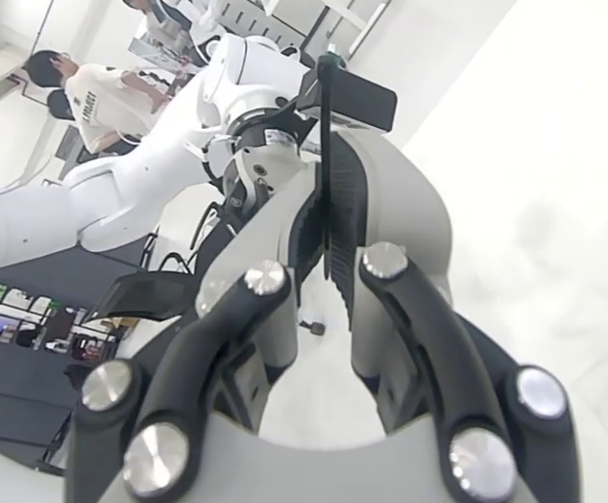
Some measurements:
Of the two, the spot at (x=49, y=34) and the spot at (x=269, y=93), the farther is the spot at (x=49, y=34).
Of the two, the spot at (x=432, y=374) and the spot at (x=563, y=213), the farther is the spot at (x=563, y=213).
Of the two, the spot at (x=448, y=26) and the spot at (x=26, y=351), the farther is the spot at (x=26, y=351).
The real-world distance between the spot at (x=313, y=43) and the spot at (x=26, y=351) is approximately 3.99 m.
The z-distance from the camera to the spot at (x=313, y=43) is 3.35 m.
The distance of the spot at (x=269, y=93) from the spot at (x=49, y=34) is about 7.61 m.
